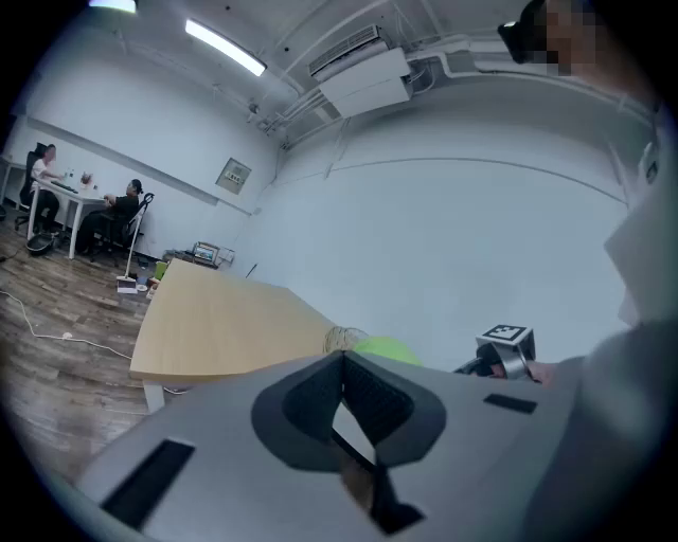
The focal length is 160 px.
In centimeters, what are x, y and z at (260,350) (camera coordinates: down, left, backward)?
(28.1, 27.9, -49.4)

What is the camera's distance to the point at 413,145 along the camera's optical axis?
1088 millimetres

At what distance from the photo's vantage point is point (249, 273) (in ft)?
7.42

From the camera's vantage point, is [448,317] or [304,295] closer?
[448,317]

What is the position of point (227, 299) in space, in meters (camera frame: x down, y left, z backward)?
(0.147, 0.589, -0.732)

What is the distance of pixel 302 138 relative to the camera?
238.4 centimetres

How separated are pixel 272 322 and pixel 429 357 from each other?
0.82 metres

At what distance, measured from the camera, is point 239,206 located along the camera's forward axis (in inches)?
103.32

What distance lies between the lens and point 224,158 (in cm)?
211.5

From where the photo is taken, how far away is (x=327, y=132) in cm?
206.8

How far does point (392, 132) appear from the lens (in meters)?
1.28

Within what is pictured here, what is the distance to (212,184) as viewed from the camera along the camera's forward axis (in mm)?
2153

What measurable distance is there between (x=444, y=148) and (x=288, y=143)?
2950mm

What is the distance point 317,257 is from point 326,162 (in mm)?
1320

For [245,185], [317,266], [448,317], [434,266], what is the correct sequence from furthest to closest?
[245,185]
[317,266]
[434,266]
[448,317]

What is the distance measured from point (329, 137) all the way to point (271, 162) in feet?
4.73

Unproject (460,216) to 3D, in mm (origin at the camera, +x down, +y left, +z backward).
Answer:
(-321, -707, -782)

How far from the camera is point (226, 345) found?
426 mm

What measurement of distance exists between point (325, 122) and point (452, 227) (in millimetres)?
2490

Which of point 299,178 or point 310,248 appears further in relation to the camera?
point 299,178

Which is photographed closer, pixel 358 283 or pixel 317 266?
pixel 358 283

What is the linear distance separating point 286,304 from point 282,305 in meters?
0.05

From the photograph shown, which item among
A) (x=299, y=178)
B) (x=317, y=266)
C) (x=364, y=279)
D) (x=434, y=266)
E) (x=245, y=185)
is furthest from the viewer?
(x=245, y=185)
